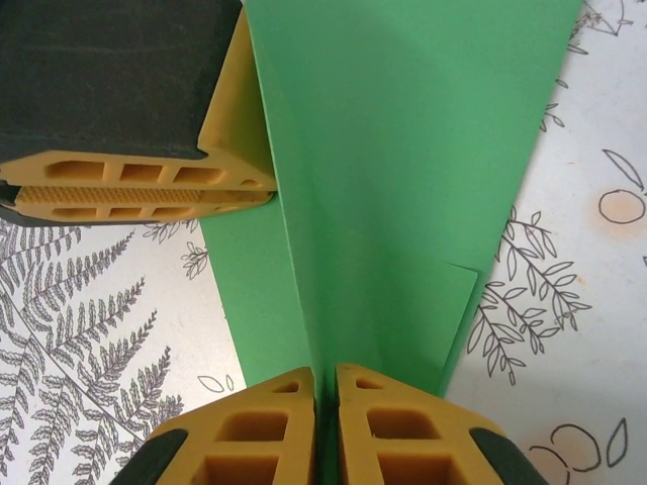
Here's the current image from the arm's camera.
**Question:** Give me the range from the camera to the spot at (121,332). (in mm) A rough figure will do.
**Answer:** 128

**Question:** What's the camera's distance to the spot at (116,371)? (in mm) A rough figure will do.
**Answer:** 126

**Question:** Camera-to-spot at (509,245) range? (in mm) A rough figure will do.
**Answer:** 94

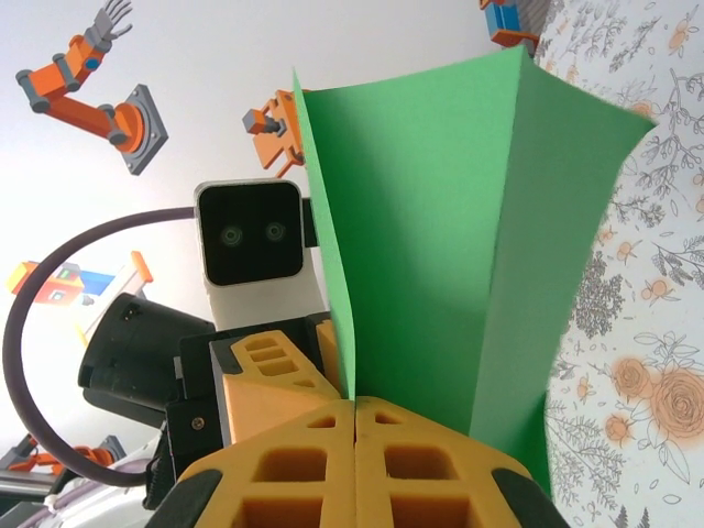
**Question:** Give me the range from the camera to the spot at (410,322). (in mm) A rough figure will do.
**Answer:** 96

**Question:** What's the camera's distance to the spot at (660,89)? (in mm) A rough figure will do.
**Answer:** 334

**Question:** Camera-to-spot at (3,133) range? (in mm) A rough figure will do.
**Answer:** 567

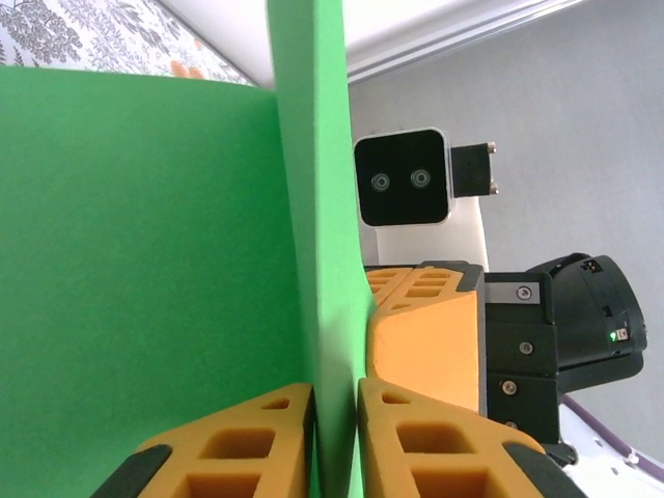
**Question:** Give me the range from the camera to the spot at (530,99). (in mm) A rough figure will do.
**Answer:** 730

**Question:** What's the camera's distance to the spot at (504,293)? (in mm) A rough figure will do.
**Answer:** 175

**Question:** Camera-to-spot at (580,151) range? (in mm) A rough figure will do.
**Answer:** 699

